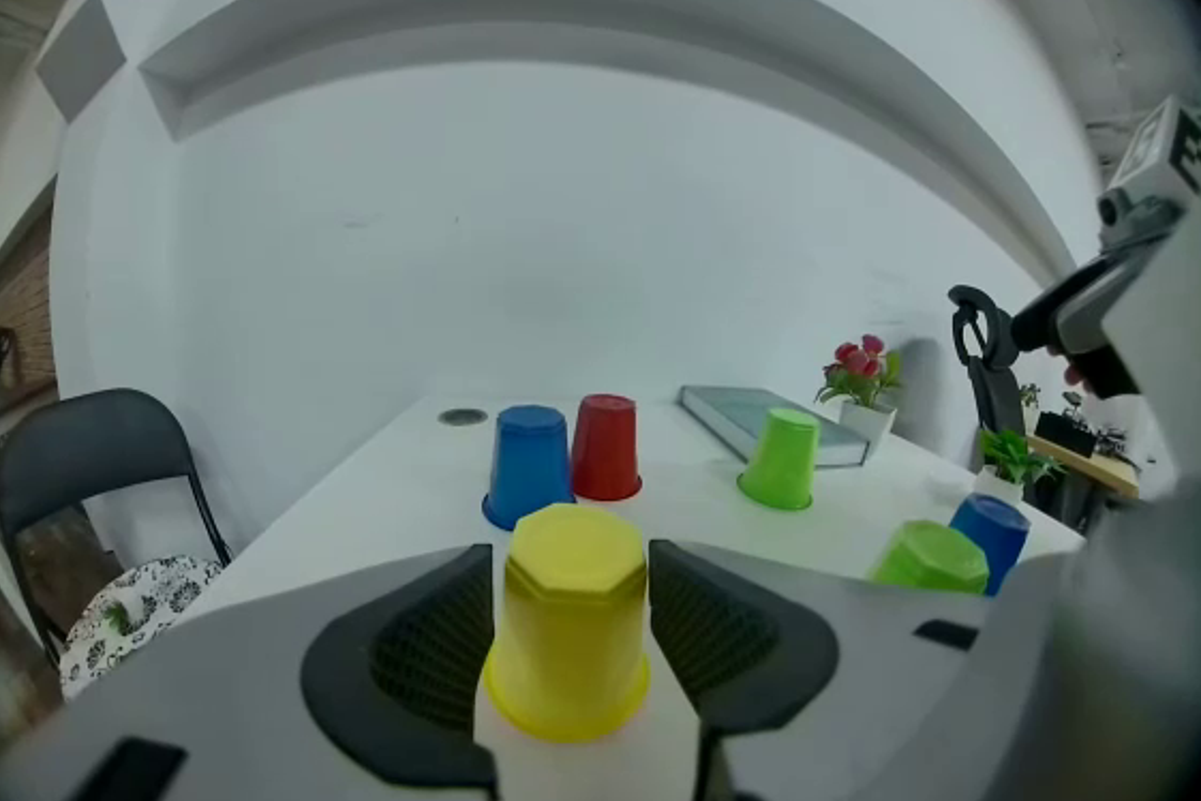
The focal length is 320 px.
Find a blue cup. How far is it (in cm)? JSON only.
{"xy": [527, 478], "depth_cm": 21.3}
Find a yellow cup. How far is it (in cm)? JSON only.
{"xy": [566, 671], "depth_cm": 10.3}
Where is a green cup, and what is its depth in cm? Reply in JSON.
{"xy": [776, 478], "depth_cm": 24.8}
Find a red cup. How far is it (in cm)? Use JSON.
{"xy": [604, 435], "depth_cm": 25.5}
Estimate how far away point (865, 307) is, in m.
0.533
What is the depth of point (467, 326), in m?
0.495
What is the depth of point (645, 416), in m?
0.474
